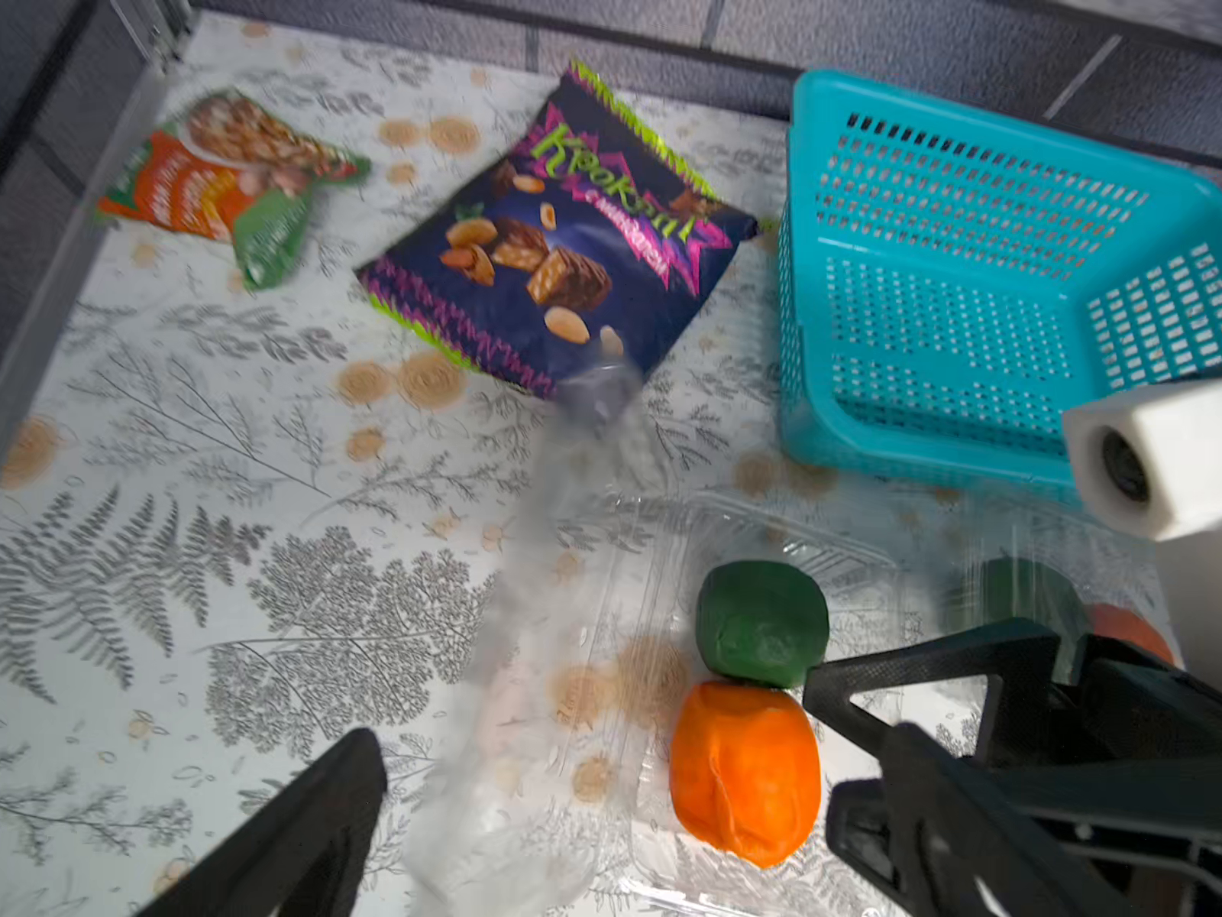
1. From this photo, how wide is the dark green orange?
6.7 cm or so.
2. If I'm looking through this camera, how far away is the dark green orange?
I'd say 25.2 cm.
